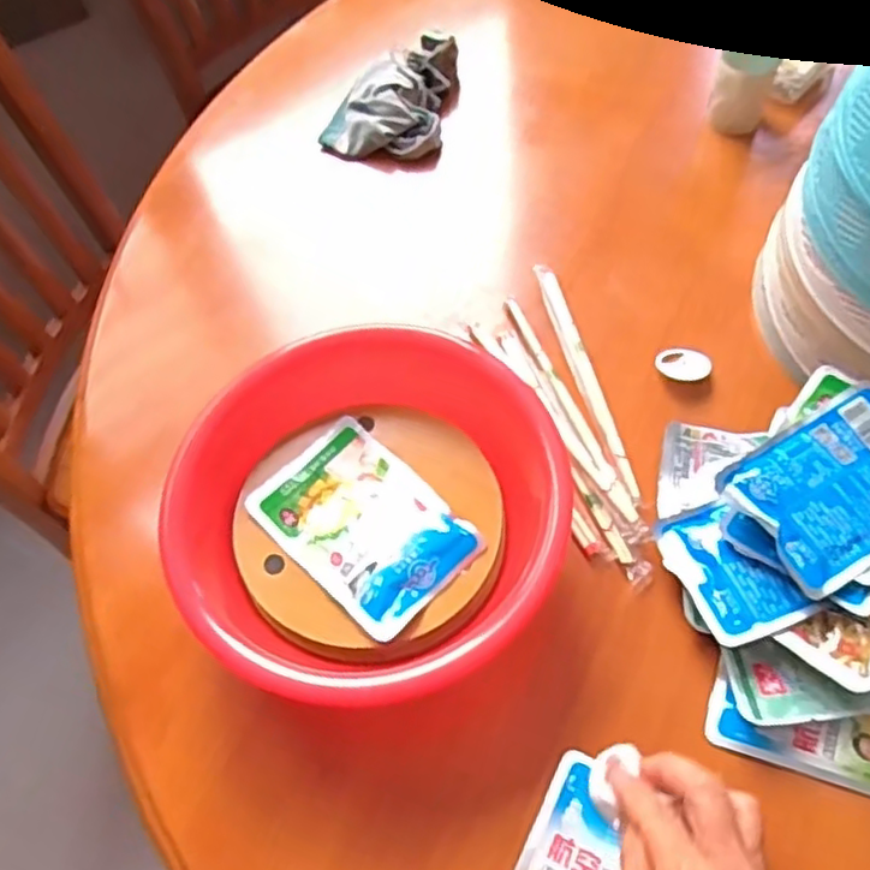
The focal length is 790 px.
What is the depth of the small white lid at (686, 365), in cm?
55.5
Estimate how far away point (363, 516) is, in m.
0.473
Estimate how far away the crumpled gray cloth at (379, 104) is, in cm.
71.6
